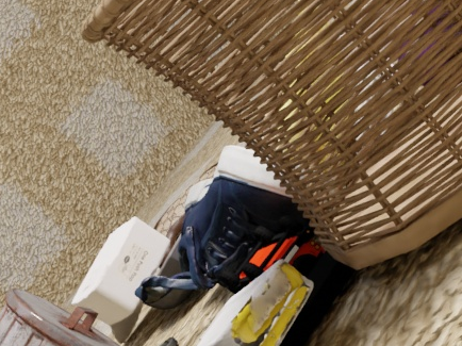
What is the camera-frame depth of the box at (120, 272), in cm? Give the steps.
Edges: (154, 228), (100, 321)
Real size across the line of sight ≈ 12.7 cm
Size in pixels = sqrt((154 - 100)^2 + (321 - 228)^2) = 108 px
Focal length ≈ 980 px
Distance from the camera = focal length * real size / size in pixels = 980 * 12.7 / 108 = 115.2 cm
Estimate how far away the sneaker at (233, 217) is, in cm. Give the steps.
Edges: (135, 294), (314, 234)
Real size across the line of sight ≈ 15.9 cm
Size in pixels = sqrt((314 - 135)^2 + (294 - 234)^2) = 189 px
Distance from the camera = focal length * real size / size in pixels = 980 * 15.9 / 189 = 82.4 cm
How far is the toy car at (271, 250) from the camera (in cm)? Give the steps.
Edges: (218, 282), (318, 242)
Real size across the line of sight ≈ 7.5 cm
Size in pixels = sqrt((318 - 218)^2 + (282 - 242)^2) = 108 px
Distance from the camera = focal length * real size / size in pixels = 980 * 7.5 / 108 = 68.1 cm
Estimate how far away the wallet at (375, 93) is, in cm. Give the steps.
Edges: (392, 63), (371, 160)
Real size across the line of sight ≈ 8.2 cm
Size in pixels = sqrt((392 - 371)^2 + (160 - 63)^2) = 99 px
Distance from the camera = focal length * real size / size in pixels = 980 * 8.2 / 99 = 81.2 cm
